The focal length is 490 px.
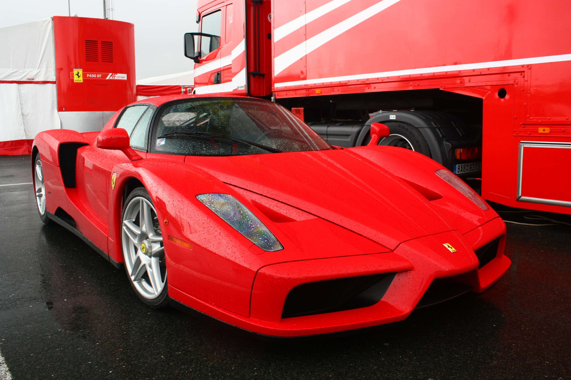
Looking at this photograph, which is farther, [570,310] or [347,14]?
[347,14]

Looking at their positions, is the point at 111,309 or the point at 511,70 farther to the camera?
the point at 511,70

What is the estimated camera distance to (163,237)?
2176 mm

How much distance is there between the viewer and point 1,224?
4.39 meters

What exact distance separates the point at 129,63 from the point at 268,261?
1104 cm

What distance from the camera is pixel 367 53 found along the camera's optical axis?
203 inches

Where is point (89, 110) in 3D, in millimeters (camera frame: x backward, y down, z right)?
(-11297, -1840, -4506)

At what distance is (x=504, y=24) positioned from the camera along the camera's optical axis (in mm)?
4047

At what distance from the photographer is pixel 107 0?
88.1 feet

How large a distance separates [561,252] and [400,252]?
207 centimetres

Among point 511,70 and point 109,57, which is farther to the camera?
point 109,57

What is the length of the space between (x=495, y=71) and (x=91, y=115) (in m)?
9.52

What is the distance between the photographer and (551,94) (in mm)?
3812

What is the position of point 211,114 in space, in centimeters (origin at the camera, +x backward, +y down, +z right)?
(-305, -47, -46)

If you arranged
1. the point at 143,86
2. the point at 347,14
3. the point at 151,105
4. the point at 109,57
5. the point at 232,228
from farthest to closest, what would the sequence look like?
the point at 143,86 > the point at 109,57 > the point at 347,14 > the point at 151,105 > the point at 232,228

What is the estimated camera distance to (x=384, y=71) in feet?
16.6

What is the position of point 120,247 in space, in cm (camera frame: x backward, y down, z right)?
(-272, 32, -91)

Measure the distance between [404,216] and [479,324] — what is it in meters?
0.61

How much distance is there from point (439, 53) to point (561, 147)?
1407mm

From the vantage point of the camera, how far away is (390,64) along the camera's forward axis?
16.3 feet

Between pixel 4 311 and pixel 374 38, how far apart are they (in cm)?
412

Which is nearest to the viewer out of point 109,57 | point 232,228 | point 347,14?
point 232,228

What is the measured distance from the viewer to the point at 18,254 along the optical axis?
3482 mm
